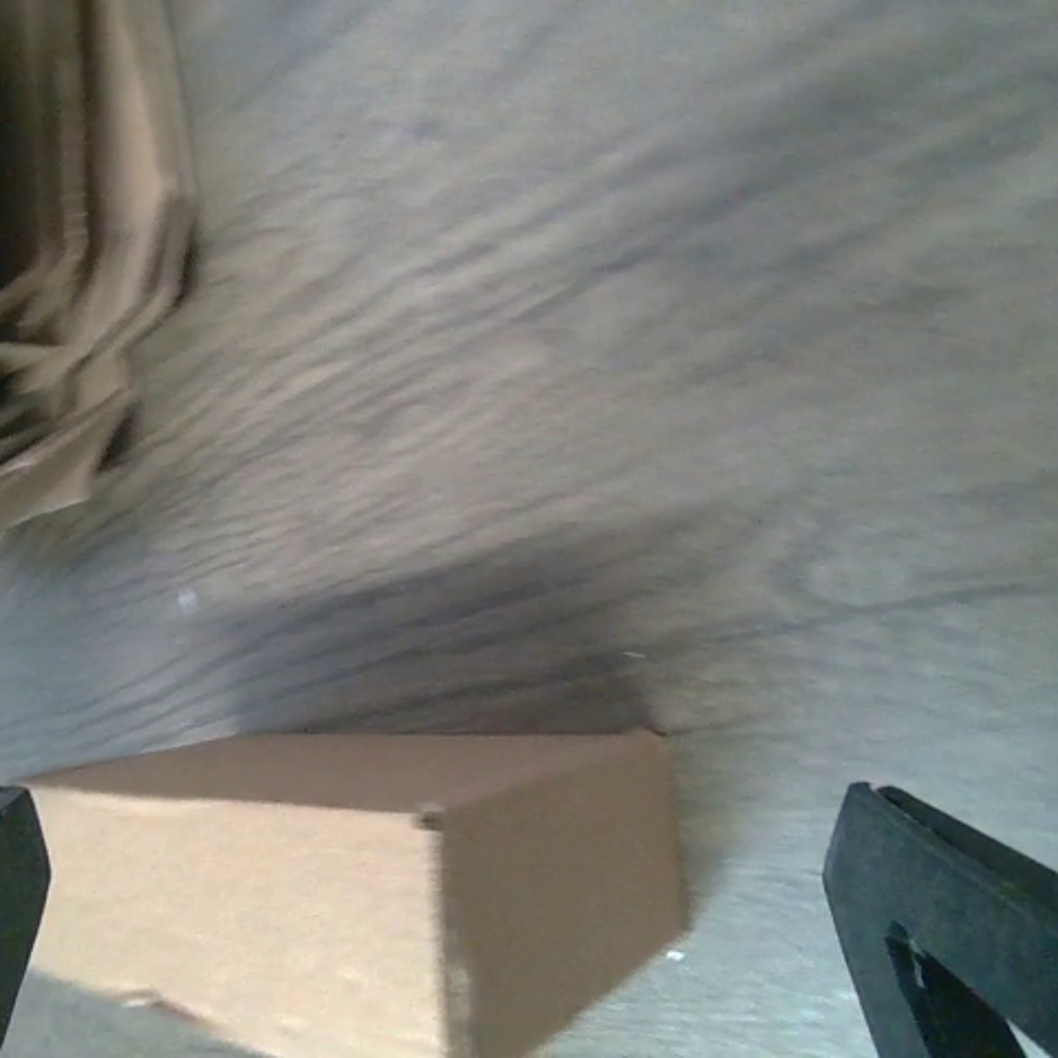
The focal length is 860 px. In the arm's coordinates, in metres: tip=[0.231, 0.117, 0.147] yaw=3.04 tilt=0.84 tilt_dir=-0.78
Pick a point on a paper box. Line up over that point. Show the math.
Paper box: pixel (311, 893)
Where the gripper would land: (826, 703)
Offset right in the image ≈ -0.071 m
Offset up in the image ≈ -0.034 m
Image right, in the arm's axes = (cos(yaw), sin(yaw)) = (cos(3.04), sin(3.04)) = (-0.995, 0.101)
Image up, in the arm's axes = (-sin(yaw), cos(yaw)) = (-0.101, -0.995)
Move = offset right × image right + offset up × image up = -0.071 × (-0.995, 0.101) + (-0.034) × (-0.101, -0.995) = (0.074, 0.027) m
Goal = tip + move = (0.231, 0.117) + (0.074, 0.027) = (0.305, 0.144) m
Distance to move = √(0.074² + 0.027²) = 0.079 m
Lined up before the move (within 0.02 m)? 0.079 ≥ 0.02, so no
